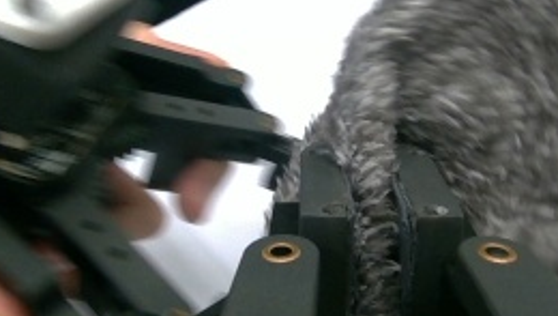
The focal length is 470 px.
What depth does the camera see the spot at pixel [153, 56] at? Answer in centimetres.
16.1 cm
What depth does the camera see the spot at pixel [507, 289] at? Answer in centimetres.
5.8 cm
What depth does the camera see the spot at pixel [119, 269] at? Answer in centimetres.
12.0 cm
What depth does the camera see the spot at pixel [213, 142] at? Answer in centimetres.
16.4 cm
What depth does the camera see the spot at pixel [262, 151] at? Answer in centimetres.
16.9 cm
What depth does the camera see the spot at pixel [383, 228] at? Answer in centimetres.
8.2 cm
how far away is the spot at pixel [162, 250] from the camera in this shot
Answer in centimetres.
28.3 cm
